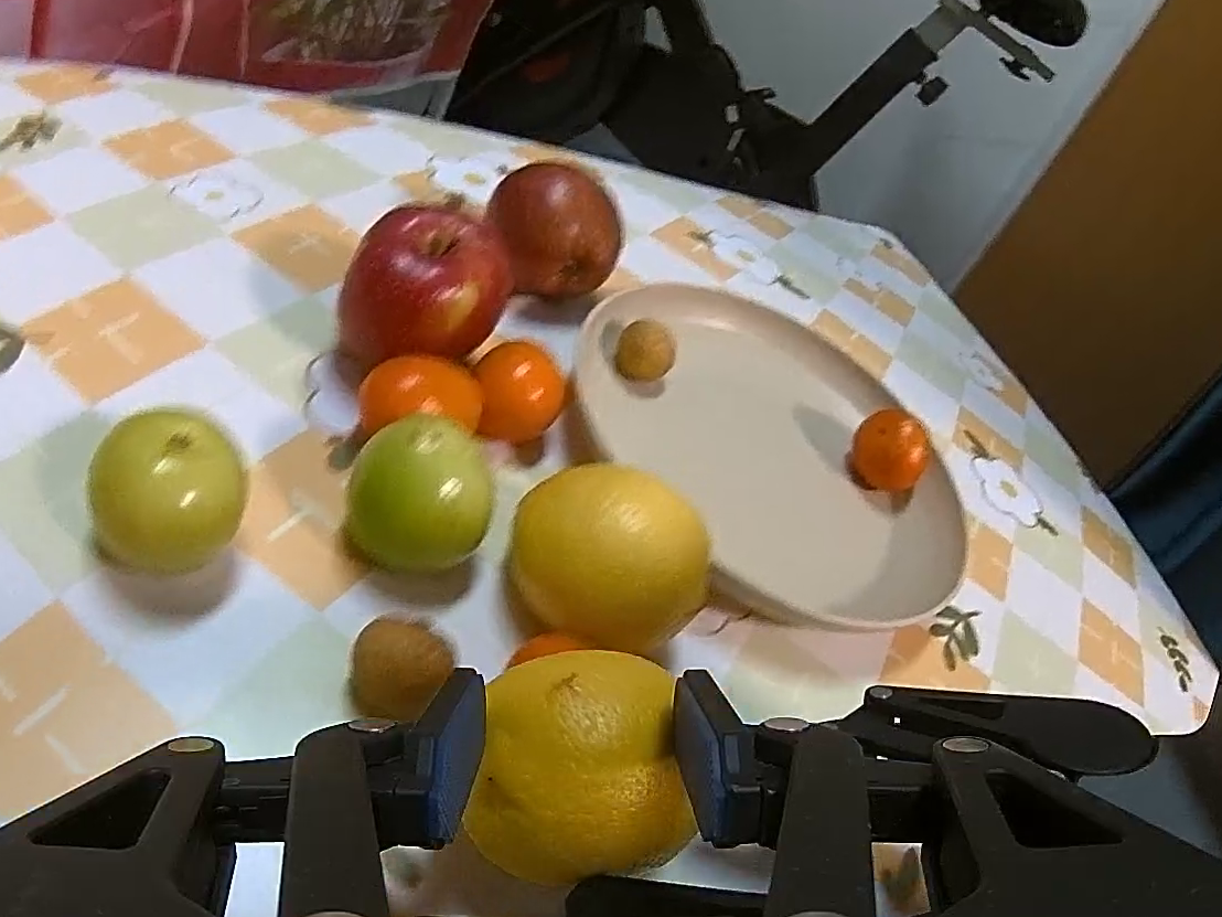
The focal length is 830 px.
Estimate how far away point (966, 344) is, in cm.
57.6
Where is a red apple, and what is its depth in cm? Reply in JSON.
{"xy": [429, 275], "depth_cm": 27.4}
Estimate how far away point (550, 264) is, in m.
0.353
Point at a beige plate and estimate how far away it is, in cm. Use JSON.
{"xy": [754, 419], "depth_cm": 37.8}
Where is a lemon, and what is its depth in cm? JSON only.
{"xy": [577, 792], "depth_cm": 15.5}
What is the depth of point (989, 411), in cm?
50.8
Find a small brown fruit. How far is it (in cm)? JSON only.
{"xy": [405, 658], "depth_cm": 20.8}
